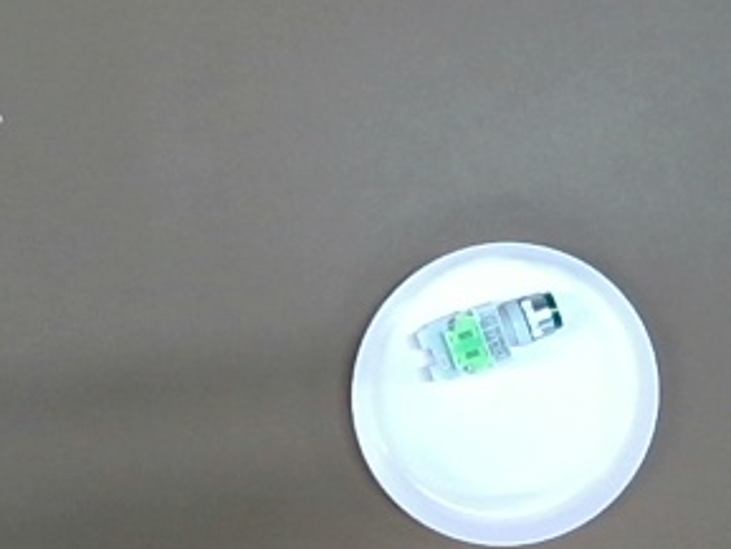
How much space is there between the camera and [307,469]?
604 mm

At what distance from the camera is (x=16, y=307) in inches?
23.78

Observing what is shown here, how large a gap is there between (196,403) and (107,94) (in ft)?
0.633

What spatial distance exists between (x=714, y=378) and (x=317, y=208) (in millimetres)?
266

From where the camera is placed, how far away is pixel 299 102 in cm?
59.6

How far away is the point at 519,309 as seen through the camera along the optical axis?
0.573 m

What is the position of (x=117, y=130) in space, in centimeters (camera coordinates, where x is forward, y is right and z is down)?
(59.9, -14.8, -8.5)

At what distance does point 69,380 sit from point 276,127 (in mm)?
201

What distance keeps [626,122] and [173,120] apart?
27.1 cm

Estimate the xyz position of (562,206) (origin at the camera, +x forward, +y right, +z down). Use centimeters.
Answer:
(59.5, 11.9, -4.1)

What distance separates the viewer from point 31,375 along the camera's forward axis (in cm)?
60.6

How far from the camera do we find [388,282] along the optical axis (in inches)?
23.60

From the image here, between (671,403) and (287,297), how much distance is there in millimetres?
246

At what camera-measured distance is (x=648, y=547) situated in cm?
60.1

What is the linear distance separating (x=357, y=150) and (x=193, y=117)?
0.100 m

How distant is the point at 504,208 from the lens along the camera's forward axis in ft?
1.956

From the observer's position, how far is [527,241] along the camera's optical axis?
1.959 feet

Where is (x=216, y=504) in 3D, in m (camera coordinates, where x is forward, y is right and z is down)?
(0.606, -0.093, 0.144)
